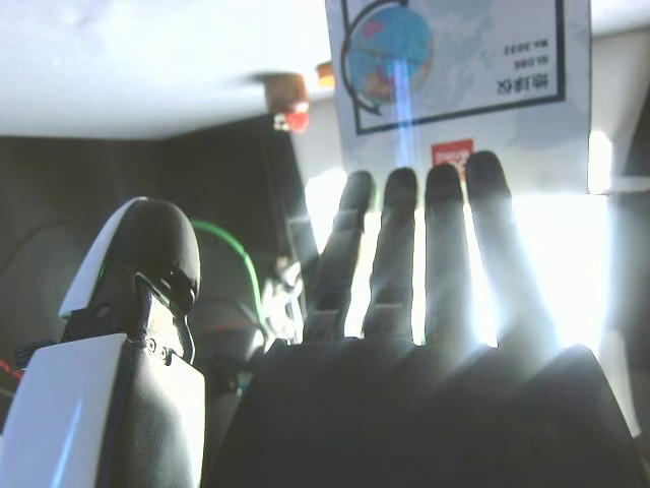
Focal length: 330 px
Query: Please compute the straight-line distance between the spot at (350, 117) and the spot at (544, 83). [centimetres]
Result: approx. 11.9 cm
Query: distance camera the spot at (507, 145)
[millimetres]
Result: approx. 201 mm
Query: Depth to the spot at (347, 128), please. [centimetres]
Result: approx. 23.6 cm
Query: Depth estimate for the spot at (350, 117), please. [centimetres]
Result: approx. 23.3 cm
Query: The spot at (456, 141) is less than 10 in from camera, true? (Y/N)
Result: Y
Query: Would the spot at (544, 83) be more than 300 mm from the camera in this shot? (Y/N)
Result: N
